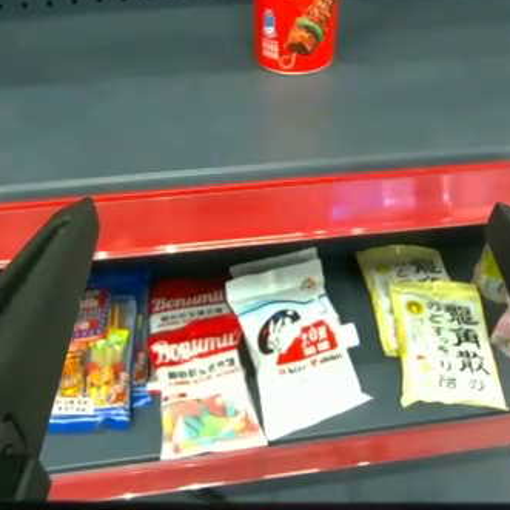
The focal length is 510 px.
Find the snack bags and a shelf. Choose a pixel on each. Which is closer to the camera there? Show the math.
Snack bags: at (282, 364), depth ≈ 65.6 cm
Shelf: at (227, 125), depth ≈ 35.9 cm
Compare the depths: 35.9 < 65.6
Closer to the camera: shelf
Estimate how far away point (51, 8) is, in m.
0.52
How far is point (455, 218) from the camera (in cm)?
33.4
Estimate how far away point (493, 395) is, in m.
0.65
